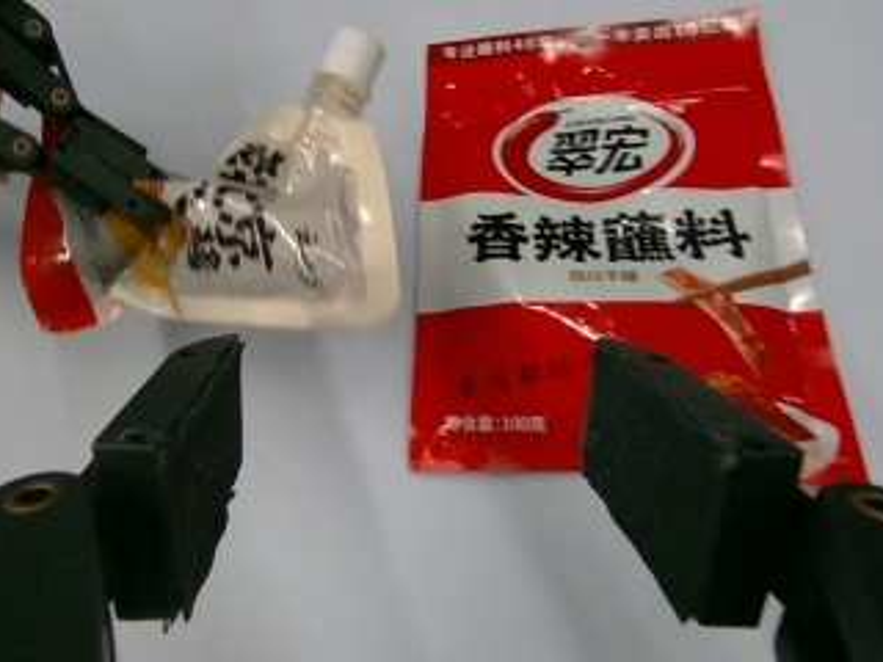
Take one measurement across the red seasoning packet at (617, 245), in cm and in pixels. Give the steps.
Actual size ~ 15.5 cm
Opposite edges: (420, 245), (804, 245)
Size in pixels = 804 - 420 = 384 px
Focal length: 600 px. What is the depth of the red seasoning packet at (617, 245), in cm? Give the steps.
Depth = focal length * actual size / size in pixels = 600 * 15.5 / 384 = 24.2 cm
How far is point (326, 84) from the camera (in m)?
0.185
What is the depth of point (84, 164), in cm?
19.5
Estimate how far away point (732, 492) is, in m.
0.065
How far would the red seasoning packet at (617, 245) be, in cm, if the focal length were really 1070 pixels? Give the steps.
Depth = focal length * actual size / size in pixels = 1070 * 15.5 / 384 = 43.2 cm
